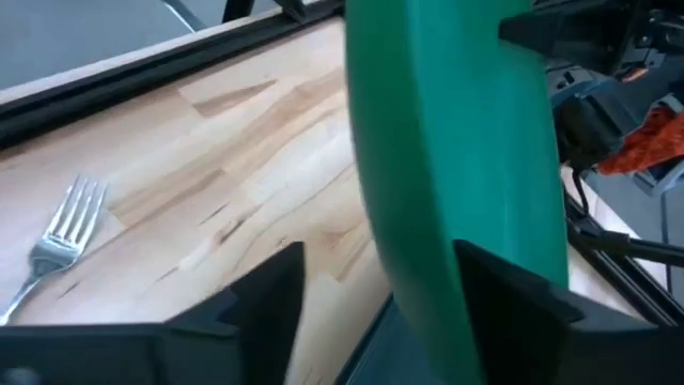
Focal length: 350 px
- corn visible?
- No
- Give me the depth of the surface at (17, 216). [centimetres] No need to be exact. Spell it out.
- Twenty-three centimetres
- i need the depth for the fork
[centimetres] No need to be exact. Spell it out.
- Twenty-three centimetres
